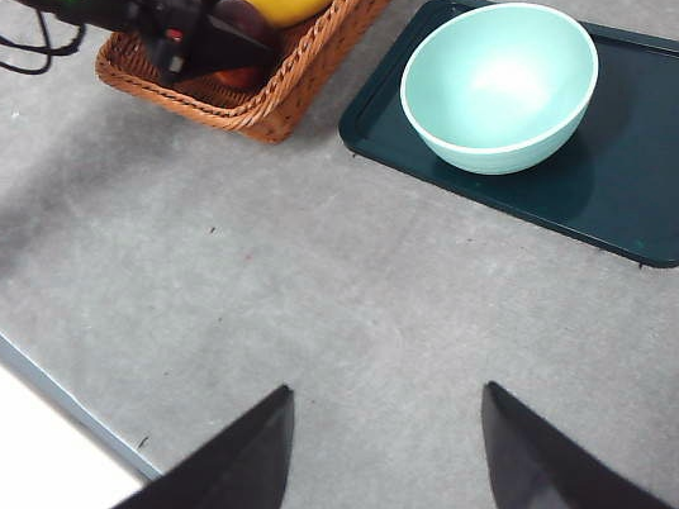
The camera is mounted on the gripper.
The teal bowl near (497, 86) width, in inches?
4.8 inches
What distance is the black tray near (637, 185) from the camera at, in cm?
35.9 centimetres
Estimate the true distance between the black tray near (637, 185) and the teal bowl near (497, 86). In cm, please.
12.0 centimetres
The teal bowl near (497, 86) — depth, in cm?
40.7 centimetres
